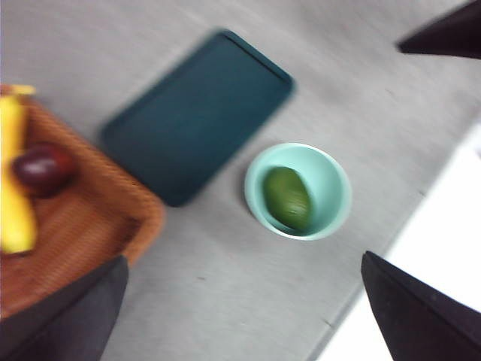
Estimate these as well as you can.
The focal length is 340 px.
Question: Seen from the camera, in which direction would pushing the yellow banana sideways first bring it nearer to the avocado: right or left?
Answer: right

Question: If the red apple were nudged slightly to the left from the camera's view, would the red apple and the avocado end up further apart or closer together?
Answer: further apart

